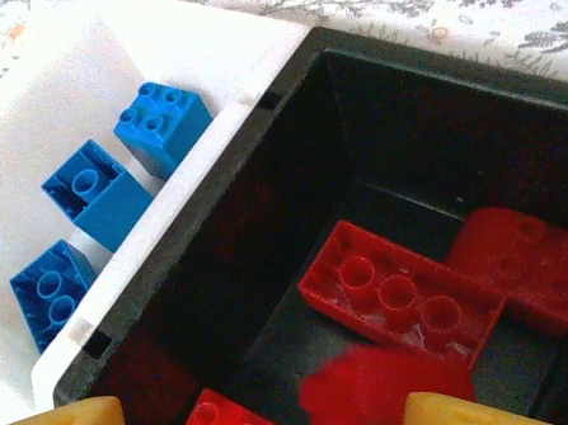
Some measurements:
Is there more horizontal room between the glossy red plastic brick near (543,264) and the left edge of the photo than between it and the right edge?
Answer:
Yes
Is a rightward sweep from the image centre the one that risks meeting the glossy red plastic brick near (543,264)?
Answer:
Yes
